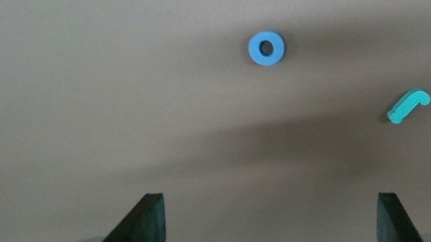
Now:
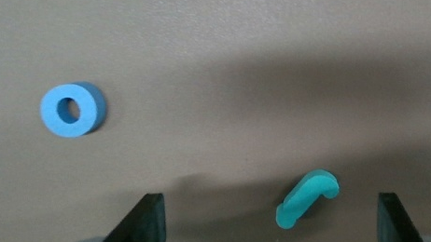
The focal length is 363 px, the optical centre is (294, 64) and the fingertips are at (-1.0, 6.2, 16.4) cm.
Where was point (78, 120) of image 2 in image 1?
[272, 54]
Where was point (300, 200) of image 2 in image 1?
[405, 107]
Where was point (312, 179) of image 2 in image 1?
[413, 93]
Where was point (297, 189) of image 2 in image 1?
[402, 100]
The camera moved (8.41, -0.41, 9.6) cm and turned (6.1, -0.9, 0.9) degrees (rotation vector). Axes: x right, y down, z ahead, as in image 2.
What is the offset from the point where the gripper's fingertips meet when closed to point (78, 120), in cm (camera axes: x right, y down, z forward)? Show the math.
Match in image 1: (272, 54)
Lens distortion: small
With the camera's turn undone = (272, 54) rotated by (-6.1, 0.9, -0.9) degrees = (278, 93)
Shift in x = 278 − 78 = 200 px
Pixels from centre = 278 − 294 = -16 px
Depth = (focal length × move right − pixels from centre × move ahead) / shift = (363 × 8.41 − (-16) × 9.6) / 200 = (3052.83 − (-153.6)) / 200 = 3206.43 / 200 = 16.0 cm
Right of the camera = (x − centre x) × depth / focal length = (78 − 294) × 16.0 / 363 = -9.5 cm
Down from the camera = (y − centre y) × depth / focal length = (120 − 64) × 16.0 / 363 = 2.5 cm
From the fingertips = (right, down, depth) − fingertips = (-9.5, 2.5, 16.0) − (-1.0, 6.2, 16.4) = (-8.5, -3.7, -0.4) cm
Would the fingertips close on that exact spot? no
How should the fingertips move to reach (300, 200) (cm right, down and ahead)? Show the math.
Match in image 1: (405, 107)
Lens distortion: small
With the camera's turn undone = (405, 107) rotated by (-6.1, 0.9, -0.9) degrees = (414, 145)
Shift in x = 414 − 300 = 114 px
Pixels from centre = 414 − 294 = 120 px
Depth = (focal length × move right − pixels from centre × move ahead) / shift = (363 × 8.41 − 120 × 9.6) / 114 = (3052.83 − 1152) / 114 = 1900.83 / 114 = 16.7 cm
Right of the camera = (x − centre x) × depth / focal length = (300 − 294) × 16.7 / 363 = 0.3 cm
Down from the camera = (y − centre y) × depth / focal length = (200 − 64) × 16.7 / 363 = 6.3 cm
From the fingertips = (right, down, depth) − fingertips = (0.3, 6.3, 16.7) − (-1.0, 6.2, 16.4) = (1.3, 0.1, 0.3) cm
Would the fingertips close on that exact spot? yes
